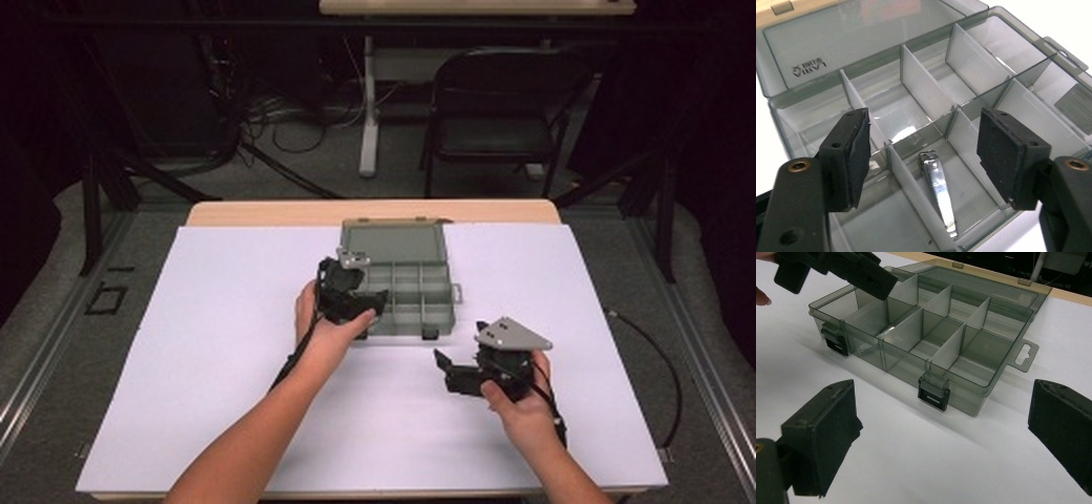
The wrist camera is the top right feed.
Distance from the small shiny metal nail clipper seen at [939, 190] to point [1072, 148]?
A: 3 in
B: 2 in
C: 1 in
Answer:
A
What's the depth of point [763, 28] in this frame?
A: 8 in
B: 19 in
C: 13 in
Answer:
A
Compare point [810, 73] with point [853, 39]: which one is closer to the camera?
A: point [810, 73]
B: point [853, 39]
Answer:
A
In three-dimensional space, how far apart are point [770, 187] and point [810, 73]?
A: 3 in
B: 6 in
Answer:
A
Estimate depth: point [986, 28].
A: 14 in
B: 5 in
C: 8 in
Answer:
C
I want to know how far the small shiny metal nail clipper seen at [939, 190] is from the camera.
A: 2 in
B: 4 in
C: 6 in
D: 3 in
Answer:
C
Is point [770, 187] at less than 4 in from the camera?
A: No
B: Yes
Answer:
A
